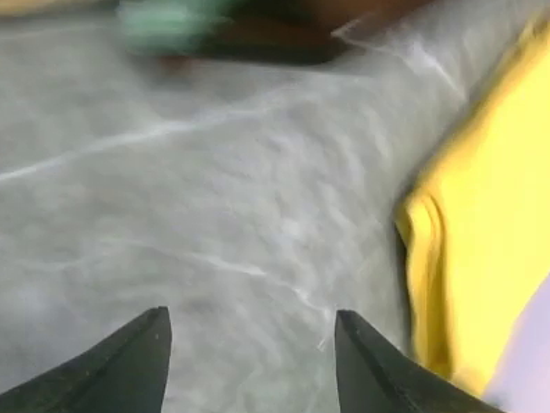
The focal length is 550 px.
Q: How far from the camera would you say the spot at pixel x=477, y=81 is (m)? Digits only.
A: 0.394
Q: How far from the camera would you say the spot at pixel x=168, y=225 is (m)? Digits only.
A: 0.230
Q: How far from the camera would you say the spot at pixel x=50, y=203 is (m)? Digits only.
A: 0.192
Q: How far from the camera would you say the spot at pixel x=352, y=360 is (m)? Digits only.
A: 0.120
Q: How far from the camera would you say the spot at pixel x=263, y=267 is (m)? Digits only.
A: 0.276
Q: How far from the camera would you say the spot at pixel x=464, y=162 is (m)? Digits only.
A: 0.348
